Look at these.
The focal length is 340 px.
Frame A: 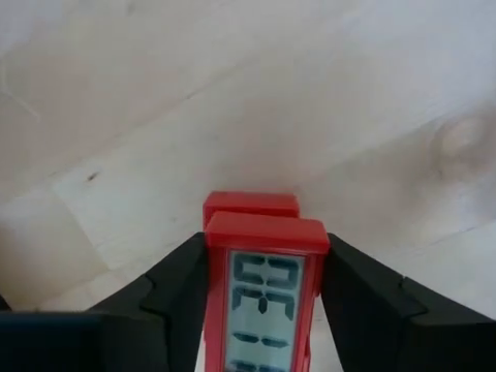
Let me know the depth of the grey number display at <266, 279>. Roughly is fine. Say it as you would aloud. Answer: Ninety-nine millimetres
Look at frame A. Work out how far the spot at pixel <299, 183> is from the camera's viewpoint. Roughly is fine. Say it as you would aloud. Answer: One hundred twenty-nine millimetres
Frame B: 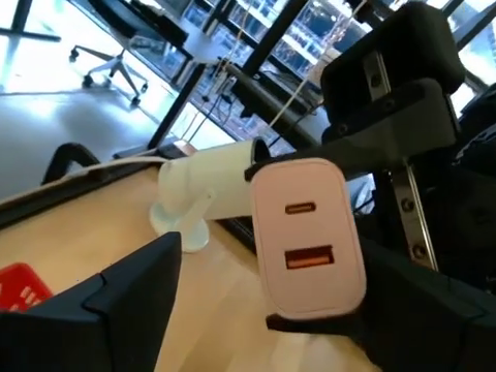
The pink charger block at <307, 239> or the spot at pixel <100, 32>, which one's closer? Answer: The pink charger block at <307, 239>
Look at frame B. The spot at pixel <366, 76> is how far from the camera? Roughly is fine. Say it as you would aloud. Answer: One hundred seventy-seven millimetres
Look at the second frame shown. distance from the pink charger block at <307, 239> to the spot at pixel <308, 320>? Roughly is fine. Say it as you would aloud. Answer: Twenty-two millimetres
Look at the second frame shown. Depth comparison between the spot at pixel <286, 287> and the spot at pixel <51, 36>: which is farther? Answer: The spot at pixel <51, 36>
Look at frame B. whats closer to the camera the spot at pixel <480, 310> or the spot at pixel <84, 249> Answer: The spot at pixel <480, 310>
